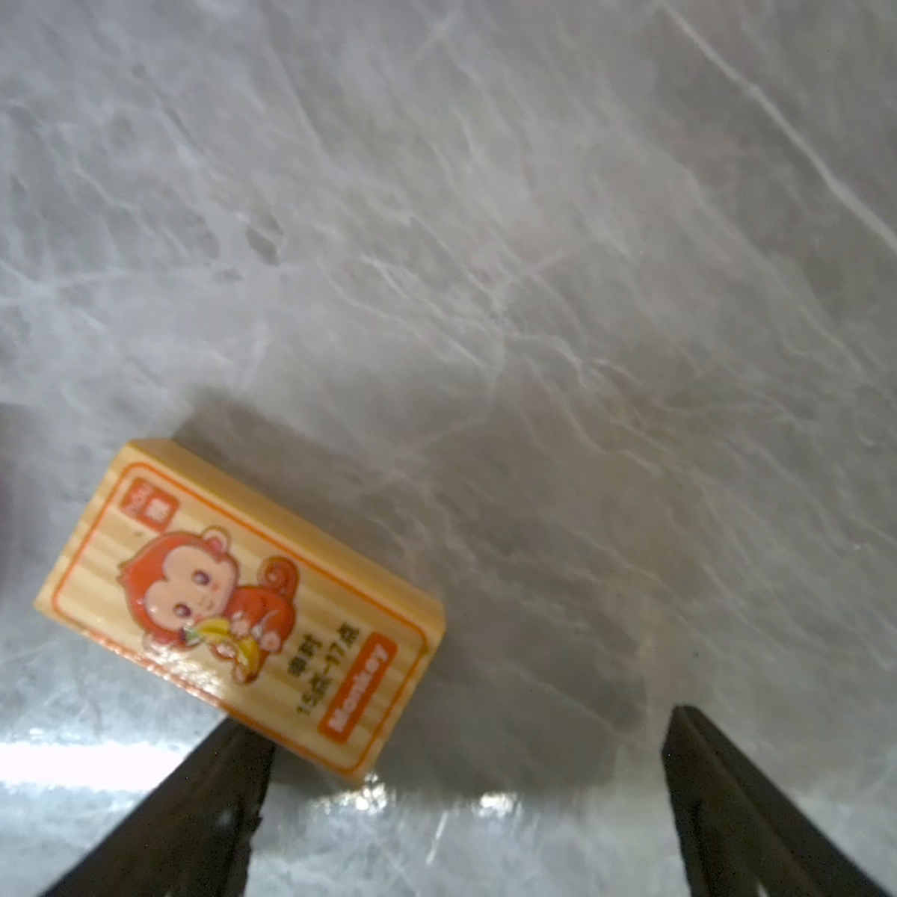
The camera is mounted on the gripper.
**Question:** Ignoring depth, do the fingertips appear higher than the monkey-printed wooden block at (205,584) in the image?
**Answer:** no

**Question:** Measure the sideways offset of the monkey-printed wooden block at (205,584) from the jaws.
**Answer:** 44 millimetres left

